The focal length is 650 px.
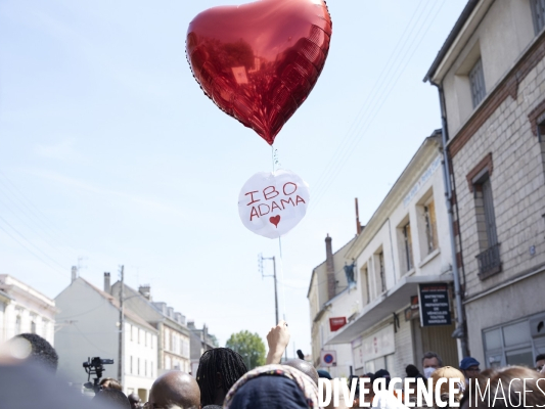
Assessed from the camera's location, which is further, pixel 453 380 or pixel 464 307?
pixel 464 307

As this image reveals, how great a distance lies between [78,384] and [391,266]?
892 inches

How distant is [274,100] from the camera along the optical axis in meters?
5.70

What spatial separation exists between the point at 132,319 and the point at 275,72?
49.8m

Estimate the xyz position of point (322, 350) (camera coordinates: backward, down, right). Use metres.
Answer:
(-46.44, 10.43, 3.59)

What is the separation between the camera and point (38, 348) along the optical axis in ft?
7.70

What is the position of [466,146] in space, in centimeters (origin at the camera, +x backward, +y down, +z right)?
(-1477, -132, 443)

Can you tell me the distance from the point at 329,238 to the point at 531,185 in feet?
130

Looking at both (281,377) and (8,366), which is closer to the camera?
(8,366)

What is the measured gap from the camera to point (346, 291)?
37.4 meters

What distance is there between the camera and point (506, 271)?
1278cm

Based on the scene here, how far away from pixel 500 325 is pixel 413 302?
4.22 metres

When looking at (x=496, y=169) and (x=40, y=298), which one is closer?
(x=496, y=169)

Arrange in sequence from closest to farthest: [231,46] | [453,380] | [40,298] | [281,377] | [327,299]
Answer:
[281,377] → [453,380] → [231,46] → [40,298] → [327,299]

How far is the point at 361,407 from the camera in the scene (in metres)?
4.96

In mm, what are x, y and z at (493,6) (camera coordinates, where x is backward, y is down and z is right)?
(-13078, -3996, 4461)

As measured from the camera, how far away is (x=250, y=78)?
5.55m

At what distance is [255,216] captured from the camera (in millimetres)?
5310

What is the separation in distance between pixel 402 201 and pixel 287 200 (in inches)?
635

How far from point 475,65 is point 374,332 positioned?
14648 millimetres

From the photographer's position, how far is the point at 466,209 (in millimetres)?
14797

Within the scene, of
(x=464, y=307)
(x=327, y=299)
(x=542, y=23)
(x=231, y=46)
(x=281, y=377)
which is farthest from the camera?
(x=327, y=299)

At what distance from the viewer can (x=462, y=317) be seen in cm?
1522
